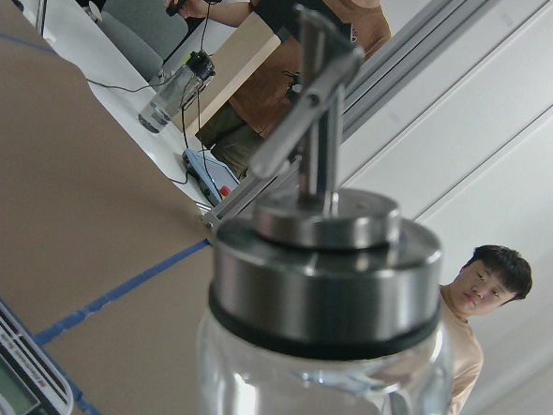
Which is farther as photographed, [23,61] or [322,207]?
[23,61]

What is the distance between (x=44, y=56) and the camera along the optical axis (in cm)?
65.7

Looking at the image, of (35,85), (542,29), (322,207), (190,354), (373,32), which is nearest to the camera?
(322,207)

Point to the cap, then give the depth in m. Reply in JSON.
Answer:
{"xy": [325, 271], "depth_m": 0.161}

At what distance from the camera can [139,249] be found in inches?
19.00

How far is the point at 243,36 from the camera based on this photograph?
125.7 cm

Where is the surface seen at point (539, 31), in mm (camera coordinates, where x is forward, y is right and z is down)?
(2256, 1356, -910)

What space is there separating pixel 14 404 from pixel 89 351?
93mm

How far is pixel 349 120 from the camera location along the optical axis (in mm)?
601

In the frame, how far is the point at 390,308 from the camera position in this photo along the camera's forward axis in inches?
6.52

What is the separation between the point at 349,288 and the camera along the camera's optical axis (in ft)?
0.52

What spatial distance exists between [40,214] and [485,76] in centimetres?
245.4

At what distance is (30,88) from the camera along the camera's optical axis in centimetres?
55.3

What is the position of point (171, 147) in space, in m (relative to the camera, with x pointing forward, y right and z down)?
(1.160, -0.280, -0.161)

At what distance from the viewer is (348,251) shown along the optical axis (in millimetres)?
175

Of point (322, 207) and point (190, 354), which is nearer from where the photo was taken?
point (322, 207)

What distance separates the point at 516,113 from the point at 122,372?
2.51 m

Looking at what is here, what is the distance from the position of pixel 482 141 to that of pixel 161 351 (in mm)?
2385
